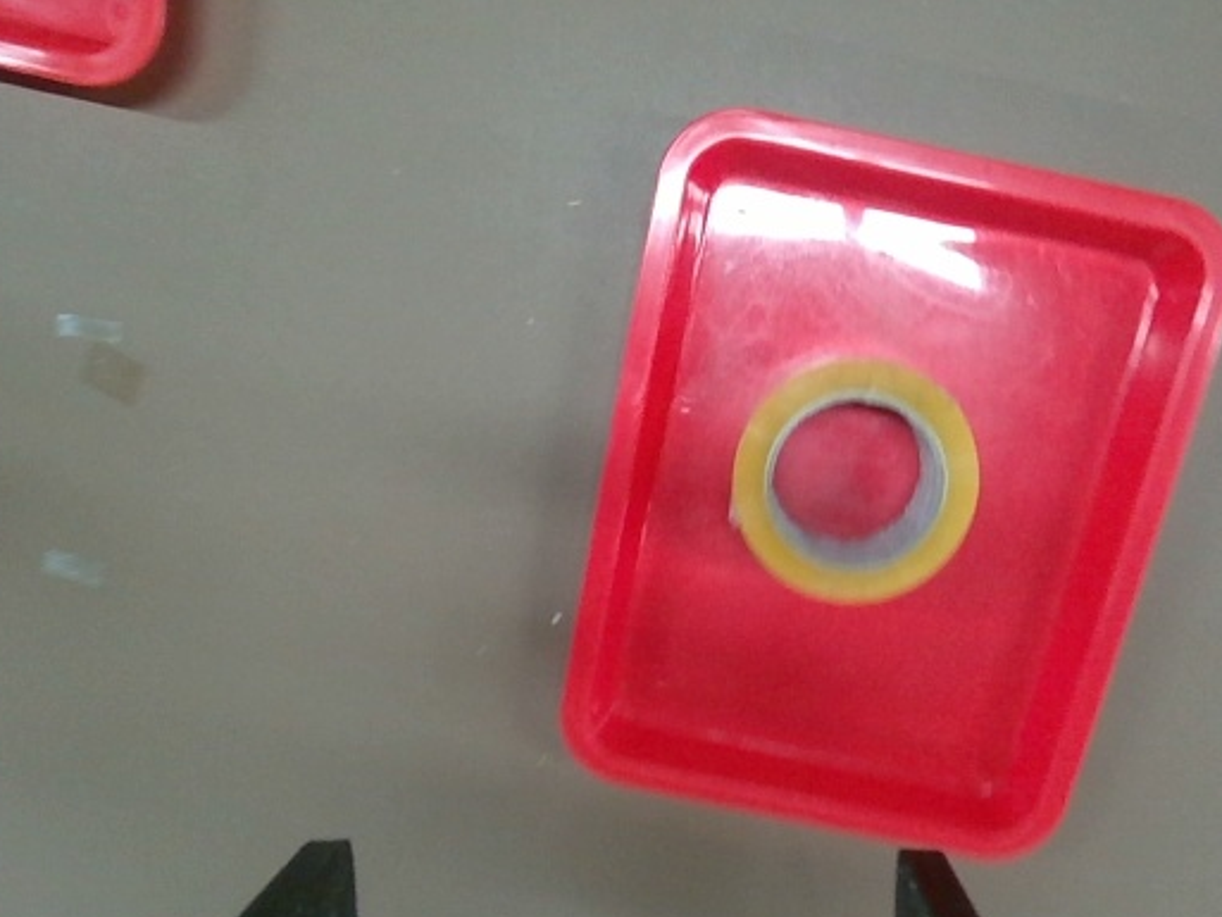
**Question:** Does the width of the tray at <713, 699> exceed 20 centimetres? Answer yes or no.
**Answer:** Yes

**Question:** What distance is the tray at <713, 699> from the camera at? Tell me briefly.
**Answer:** About 49.5 centimetres.

